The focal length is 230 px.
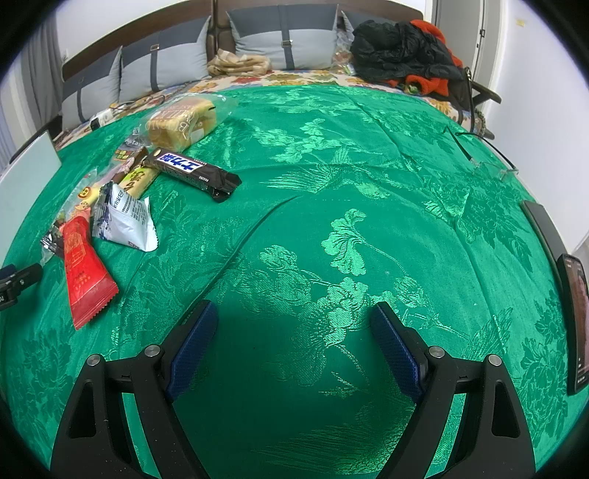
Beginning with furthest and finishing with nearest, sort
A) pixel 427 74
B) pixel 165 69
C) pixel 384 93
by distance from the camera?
1. pixel 165 69
2. pixel 427 74
3. pixel 384 93

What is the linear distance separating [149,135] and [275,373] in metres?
0.28

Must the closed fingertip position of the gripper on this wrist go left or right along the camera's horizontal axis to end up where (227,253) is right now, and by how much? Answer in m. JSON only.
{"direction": "left", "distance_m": 0.042}

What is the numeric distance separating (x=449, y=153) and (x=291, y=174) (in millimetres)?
231

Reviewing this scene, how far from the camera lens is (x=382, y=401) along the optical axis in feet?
0.28

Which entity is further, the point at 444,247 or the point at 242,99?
the point at 242,99

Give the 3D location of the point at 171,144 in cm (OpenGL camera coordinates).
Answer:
(-13.8, 11.5, -21.8)

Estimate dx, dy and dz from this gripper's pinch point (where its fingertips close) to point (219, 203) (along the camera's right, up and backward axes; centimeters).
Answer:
(-5.7, 6.8, -4.0)

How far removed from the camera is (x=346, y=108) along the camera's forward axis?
30.8 centimetres

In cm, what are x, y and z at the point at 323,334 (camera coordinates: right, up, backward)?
(1.7, -4.6, -11.0)

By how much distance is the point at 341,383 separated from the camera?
0.308 ft

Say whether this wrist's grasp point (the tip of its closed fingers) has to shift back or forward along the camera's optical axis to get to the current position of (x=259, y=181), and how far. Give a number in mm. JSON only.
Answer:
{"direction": "forward", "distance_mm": 56}

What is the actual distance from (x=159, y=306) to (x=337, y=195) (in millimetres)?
149

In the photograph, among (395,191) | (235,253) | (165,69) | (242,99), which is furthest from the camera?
(165,69)

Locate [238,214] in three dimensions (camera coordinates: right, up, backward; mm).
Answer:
(-38, 21, -161)

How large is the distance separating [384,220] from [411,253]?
0.03 metres

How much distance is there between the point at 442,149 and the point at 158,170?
35.2 centimetres

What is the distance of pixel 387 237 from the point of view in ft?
0.48

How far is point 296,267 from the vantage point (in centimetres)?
13.4

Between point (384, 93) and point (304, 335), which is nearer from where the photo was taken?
point (304, 335)

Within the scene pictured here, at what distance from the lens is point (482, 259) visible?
0.13 metres

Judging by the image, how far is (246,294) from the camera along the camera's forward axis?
12.4 cm

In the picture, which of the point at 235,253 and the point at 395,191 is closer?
the point at 235,253

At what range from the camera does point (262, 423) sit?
82 mm

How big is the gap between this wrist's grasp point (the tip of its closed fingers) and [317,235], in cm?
4.9

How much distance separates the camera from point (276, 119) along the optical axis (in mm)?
274

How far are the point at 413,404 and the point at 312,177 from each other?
17.9cm
